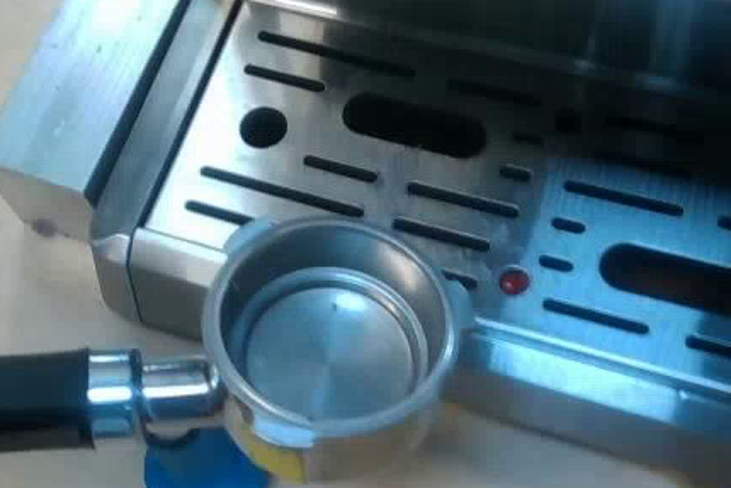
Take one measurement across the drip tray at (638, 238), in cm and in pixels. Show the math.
True size ≈ 12.8 cm
Edge pixels: (478, 407), (577, 77)
Size in the image = √((577 − 478)² + (407 − 77)²) = 345 px
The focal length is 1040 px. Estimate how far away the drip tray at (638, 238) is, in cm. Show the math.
Depth = focal length × true size ÷ size in the image = 1040 × 12.8 ÷ 345 = 38.6 cm
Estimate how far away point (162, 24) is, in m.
0.427
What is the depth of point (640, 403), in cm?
34.8
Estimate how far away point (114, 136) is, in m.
0.412
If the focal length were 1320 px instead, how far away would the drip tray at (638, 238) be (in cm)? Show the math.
Depth = focal length × true size ÷ size in the image = 1320 × 12.8 ÷ 345 = 49.0 cm
